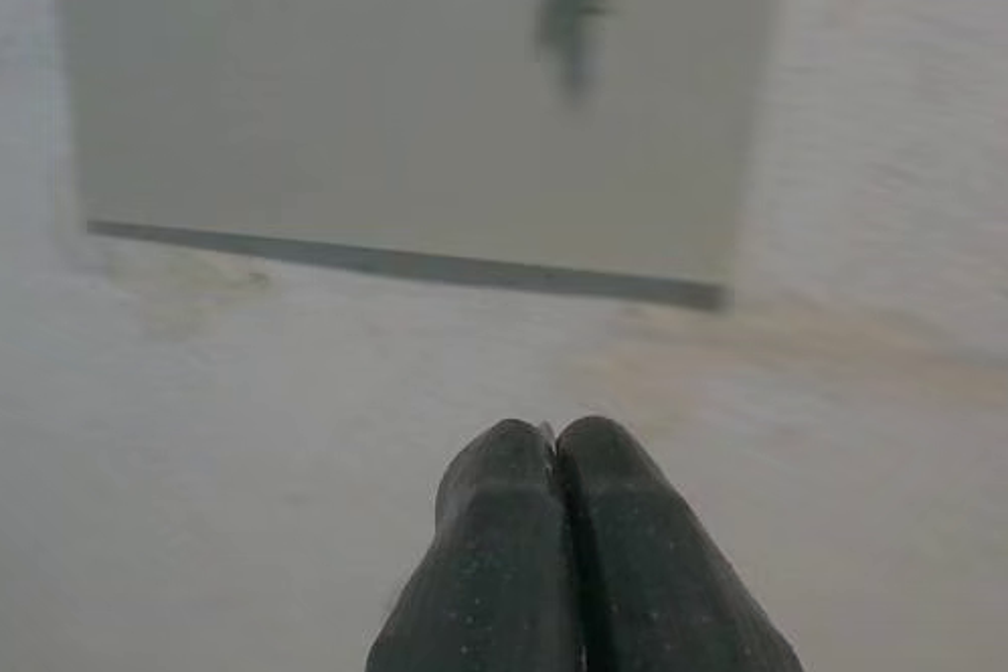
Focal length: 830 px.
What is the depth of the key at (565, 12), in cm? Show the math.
True span: about 2.2 cm
Edges: (539, 10), (599, 16)
Span in pixels = sqrt((599 - 539)^2 + (16 - 10)^2) = 60 px
Depth = focal length * true span / span in pixels = 830 * 2.2 / 60 = 30.4 cm
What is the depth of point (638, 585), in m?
0.07
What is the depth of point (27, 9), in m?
0.37
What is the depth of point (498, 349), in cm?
35.9
